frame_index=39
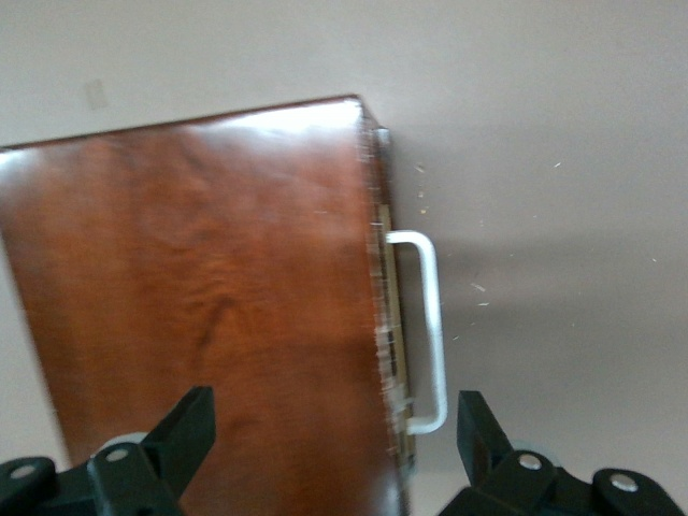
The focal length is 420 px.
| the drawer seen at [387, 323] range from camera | 26.9 cm. |
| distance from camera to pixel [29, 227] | 28.1 cm. |
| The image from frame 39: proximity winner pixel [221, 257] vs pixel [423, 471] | Pixel [221, 257]. |
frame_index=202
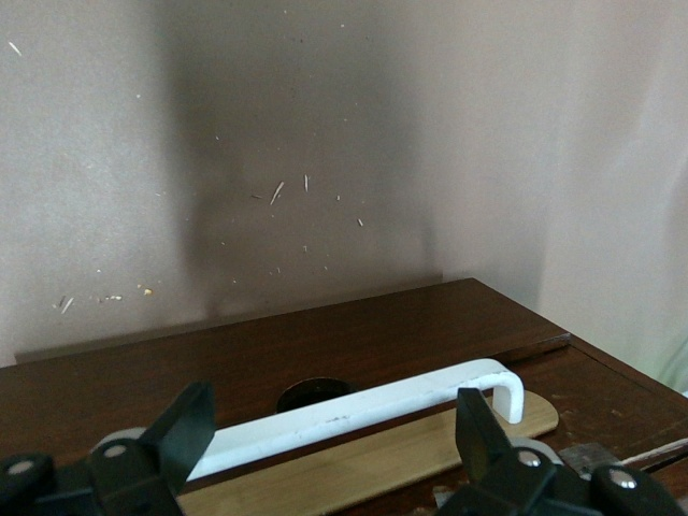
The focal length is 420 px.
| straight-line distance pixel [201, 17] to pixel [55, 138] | 10.5 cm. |
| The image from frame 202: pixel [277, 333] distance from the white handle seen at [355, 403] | 12.4 cm. |
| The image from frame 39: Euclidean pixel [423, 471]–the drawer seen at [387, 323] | 35.0 cm. |
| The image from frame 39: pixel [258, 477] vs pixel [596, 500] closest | Pixel [596, 500]. |
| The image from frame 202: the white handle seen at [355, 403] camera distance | 16.2 cm. |
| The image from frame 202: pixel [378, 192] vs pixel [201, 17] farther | Pixel [378, 192]. |
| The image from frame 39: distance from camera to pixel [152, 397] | 30.0 cm. |
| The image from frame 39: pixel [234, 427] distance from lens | 29.7 cm. |
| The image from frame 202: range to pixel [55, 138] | 22.6 cm. |
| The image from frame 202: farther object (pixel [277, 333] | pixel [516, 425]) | Pixel [277, 333]. |
